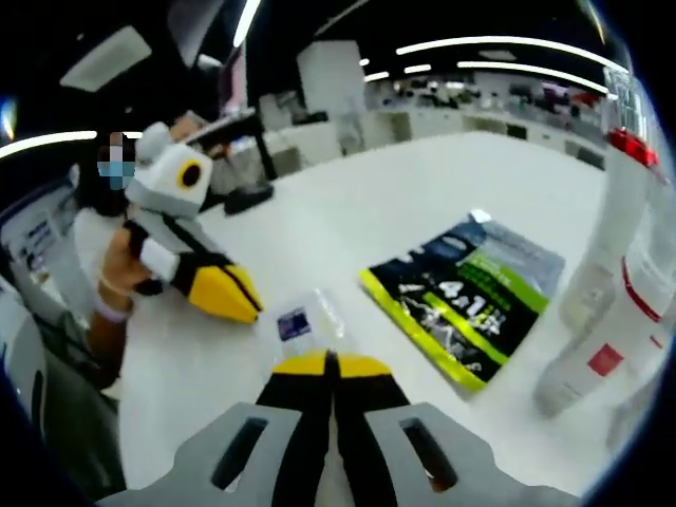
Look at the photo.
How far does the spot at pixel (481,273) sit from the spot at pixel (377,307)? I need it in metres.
0.086 m.
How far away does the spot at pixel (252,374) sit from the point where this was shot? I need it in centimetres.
12.0 cm.
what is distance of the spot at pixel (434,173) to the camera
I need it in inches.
13.7 in.
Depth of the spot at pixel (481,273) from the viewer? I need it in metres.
0.146 m.
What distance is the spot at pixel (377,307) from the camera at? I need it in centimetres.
14.9 cm.
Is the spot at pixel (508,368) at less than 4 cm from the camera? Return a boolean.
False
